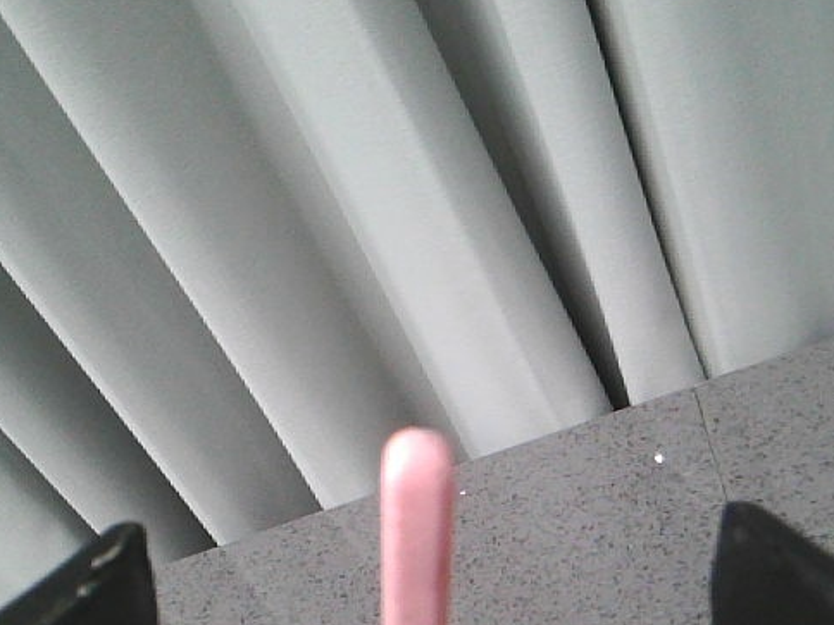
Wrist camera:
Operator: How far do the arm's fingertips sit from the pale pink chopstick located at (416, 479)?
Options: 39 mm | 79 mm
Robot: 39 mm
